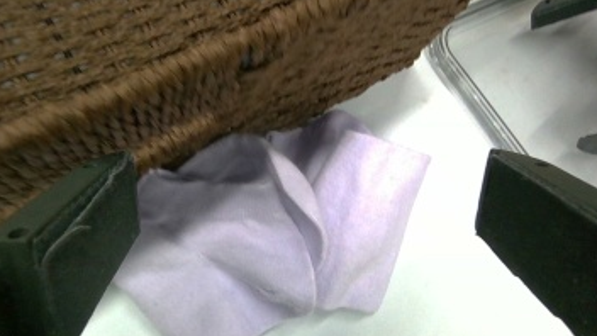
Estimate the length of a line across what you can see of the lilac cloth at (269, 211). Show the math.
True size ~ 8.7 cm
Edge pixels: (252, 136), (294, 316)
Apparent size = sqrt((294 - 252)**2 + (316 - 136)**2) = 185 px
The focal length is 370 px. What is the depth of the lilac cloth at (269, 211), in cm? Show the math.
Depth = focal length * true size / apparent size = 370 * 8.7 / 185 = 17.4 cm
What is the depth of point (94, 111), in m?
0.084
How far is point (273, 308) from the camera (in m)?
0.173
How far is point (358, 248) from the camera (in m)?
0.174
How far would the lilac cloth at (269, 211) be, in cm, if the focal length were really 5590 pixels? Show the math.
Depth = focal length * true size / apparent size = 5590 * 8.7 / 185 = 262.9 cm
